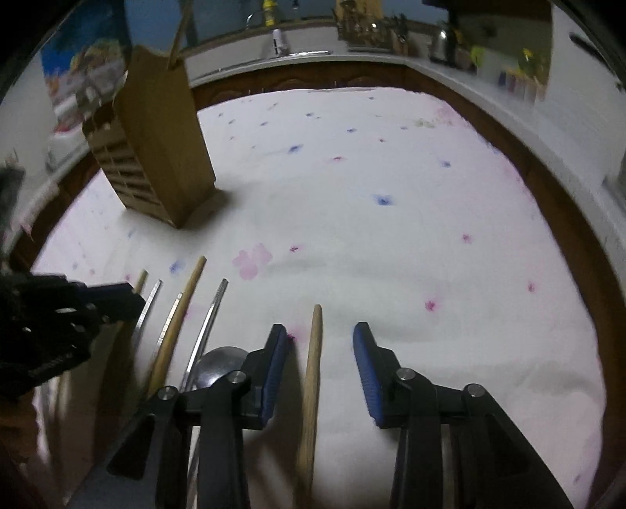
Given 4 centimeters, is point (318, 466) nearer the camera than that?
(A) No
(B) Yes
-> A
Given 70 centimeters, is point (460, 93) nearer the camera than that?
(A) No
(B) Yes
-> B
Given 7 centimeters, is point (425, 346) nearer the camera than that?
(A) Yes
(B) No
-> B
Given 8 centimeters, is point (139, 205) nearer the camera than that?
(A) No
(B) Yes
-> A
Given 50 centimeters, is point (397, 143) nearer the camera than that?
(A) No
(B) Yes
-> B
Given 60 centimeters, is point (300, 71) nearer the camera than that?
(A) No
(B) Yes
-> A
